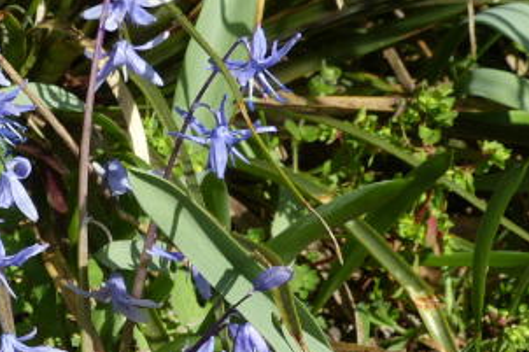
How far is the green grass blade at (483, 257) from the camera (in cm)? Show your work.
Opposite edges: (527, 161), (477, 334)
Actual span ~ 6.9 cm
Span in pixels = sqrt((527 - 477)**2 + (334 - 161)**2) = 180 px
Focal length ~ 2100 px
Depth = focal length * actual span / span in pixels = 2100 * 6.9 / 180 = 80.5 cm
